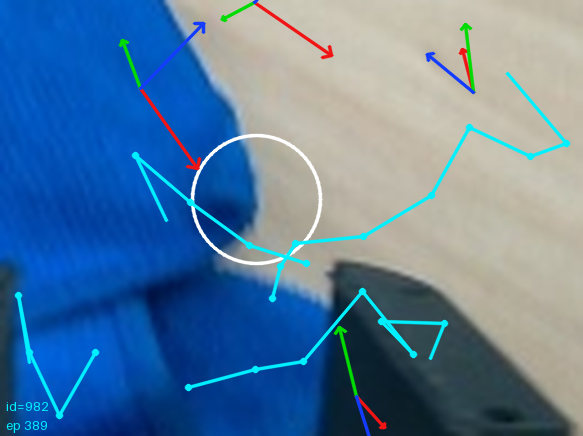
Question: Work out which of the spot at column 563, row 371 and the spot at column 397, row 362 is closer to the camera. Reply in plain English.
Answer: That's the spot at column 397, row 362.

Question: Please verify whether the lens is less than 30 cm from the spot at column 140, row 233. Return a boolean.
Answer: True

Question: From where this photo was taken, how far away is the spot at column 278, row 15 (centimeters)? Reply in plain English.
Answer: Maybe 23.1 cm.

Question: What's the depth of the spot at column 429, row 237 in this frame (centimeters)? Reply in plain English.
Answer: Roughly 19.2 cm from the viewpoint.

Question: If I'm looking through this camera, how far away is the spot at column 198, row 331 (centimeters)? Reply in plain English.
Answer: That's 16.5 cm.

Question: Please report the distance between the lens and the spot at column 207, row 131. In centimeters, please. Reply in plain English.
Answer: The spot at column 207, row 131 sits about 17.8 cm away.

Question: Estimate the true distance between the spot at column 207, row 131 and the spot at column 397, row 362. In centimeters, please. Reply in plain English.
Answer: Estimated: 9.9 cm.

